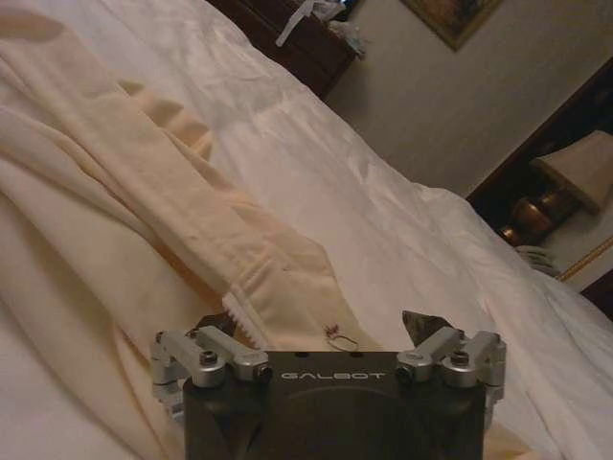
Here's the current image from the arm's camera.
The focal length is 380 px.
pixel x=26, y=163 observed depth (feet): 0.6
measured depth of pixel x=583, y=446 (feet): 1.3
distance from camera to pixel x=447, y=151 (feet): 11.0
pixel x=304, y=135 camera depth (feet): 2.6
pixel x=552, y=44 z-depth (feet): 9.6
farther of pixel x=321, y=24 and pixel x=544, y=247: pixel x=321, y=24
